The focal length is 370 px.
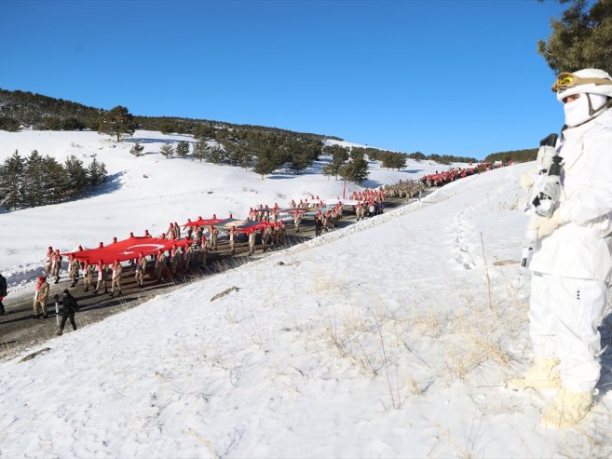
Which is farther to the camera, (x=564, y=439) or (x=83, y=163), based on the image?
(x=83, y=163)

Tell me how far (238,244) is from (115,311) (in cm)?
1170

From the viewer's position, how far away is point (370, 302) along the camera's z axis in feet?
22.0

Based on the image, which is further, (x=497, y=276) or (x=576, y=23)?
(x=576, y=23)

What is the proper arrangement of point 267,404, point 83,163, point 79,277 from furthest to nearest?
point 83,163 > point 79,277 > point 267,404

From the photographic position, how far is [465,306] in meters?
5.86

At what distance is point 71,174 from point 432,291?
43.5m

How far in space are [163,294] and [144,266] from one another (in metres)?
3.64

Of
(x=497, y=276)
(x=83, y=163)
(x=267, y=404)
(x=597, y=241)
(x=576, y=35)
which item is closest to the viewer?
(x=597, y=241)

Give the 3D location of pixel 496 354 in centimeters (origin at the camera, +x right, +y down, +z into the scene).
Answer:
(202, 133, 396)

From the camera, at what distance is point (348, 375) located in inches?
166

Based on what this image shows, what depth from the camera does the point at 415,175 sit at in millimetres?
72617

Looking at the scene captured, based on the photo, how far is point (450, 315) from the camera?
558cm

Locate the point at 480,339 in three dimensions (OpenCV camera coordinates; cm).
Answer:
(205, 129, 437)

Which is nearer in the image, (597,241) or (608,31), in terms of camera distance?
(597,241)

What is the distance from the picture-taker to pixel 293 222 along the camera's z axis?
1251 inches

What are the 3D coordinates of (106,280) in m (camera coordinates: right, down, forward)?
(-8.71, 2.24, 16.01)

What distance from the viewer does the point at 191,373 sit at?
5.12 m

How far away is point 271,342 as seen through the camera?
18.4 feet

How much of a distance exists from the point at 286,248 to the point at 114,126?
5349 centimetres

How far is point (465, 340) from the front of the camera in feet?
15.0

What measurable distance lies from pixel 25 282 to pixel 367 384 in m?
19.2

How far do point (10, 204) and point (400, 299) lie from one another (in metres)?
42.4
